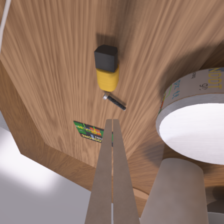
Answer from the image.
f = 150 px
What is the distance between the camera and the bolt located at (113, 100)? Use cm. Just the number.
17.4
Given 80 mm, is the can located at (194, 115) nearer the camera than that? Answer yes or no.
No
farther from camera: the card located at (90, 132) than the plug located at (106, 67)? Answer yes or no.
Yes
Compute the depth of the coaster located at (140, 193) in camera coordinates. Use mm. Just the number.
460
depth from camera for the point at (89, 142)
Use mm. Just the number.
314
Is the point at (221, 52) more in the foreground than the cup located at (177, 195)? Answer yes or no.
Yes
